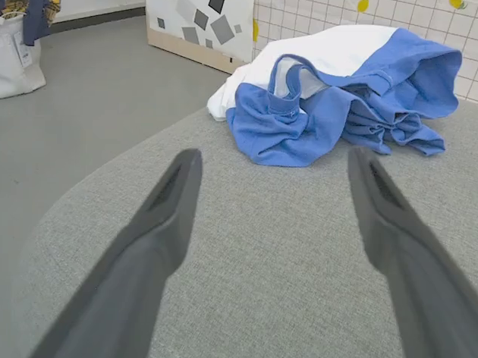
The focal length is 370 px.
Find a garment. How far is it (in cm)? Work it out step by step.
Location: (348, 83)
Opposite edges: (208, 106), (453, 84)
Apparent size = √((453 − 208)² + (106 − 84)²) = 246 px
Real size ≈ 28.1 cm
Depth = focal length × real size / apparent size = 370 × 28.1 / 246 = 42.3 cm
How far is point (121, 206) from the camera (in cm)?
32.4
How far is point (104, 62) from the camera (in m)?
1.433
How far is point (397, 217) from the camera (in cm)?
8.2
